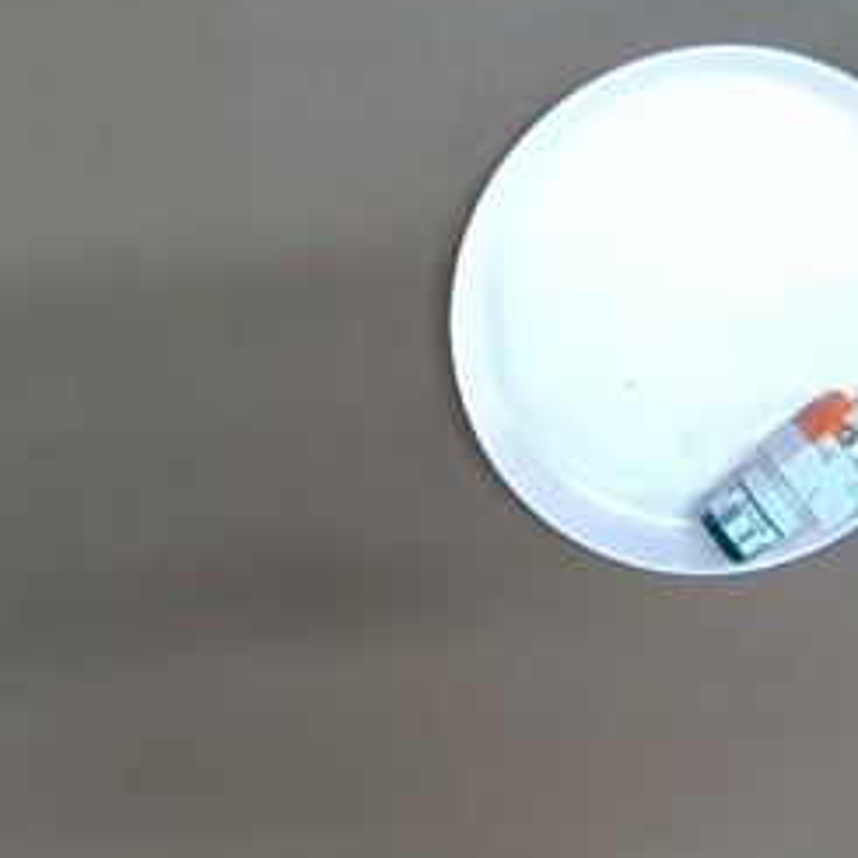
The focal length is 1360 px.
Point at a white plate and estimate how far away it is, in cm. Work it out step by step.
Location: (726, 239)
Edge pixels: (716, 47), (716, 572)
Size in the image = 572 − 47 = 525 px
True size ≈ 18.4 cm
Depth = focal length × true size ÷ size in the image = 1360 × 18.4 ÷ 525 = 47.7 cm
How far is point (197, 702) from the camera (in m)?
0.544
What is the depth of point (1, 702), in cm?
54.5
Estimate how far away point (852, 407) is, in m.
0.483
